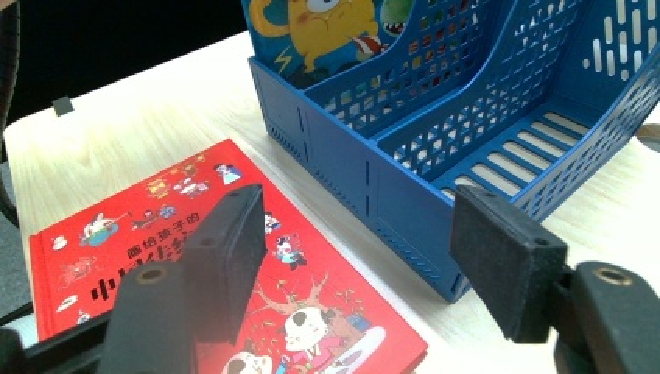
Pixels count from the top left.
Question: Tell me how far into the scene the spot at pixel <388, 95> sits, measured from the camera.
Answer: 32.7cm

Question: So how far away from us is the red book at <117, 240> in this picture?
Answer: 25.3cm

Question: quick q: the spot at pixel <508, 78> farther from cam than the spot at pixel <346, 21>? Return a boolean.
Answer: false

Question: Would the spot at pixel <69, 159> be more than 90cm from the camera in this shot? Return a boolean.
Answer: false

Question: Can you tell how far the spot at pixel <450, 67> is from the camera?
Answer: 36.6cm

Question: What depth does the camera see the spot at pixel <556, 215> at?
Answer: 27.0cm

